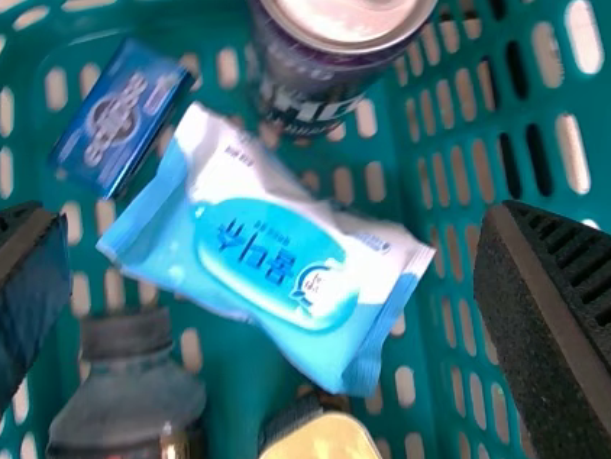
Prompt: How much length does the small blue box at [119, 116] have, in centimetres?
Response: About 7.6 cm.

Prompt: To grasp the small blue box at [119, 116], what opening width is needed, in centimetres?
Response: Roughly 3.9 cm.

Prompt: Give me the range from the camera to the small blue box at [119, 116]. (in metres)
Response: The camera is 0.276 m from the small blue box at [119, 116].

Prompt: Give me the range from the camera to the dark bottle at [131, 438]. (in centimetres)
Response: It's about 22.6 cm away.

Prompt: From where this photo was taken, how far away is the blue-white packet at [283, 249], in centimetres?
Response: Its depth is about 24.4 cm.

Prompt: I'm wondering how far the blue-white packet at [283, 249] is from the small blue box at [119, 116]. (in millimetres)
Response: 106 mm

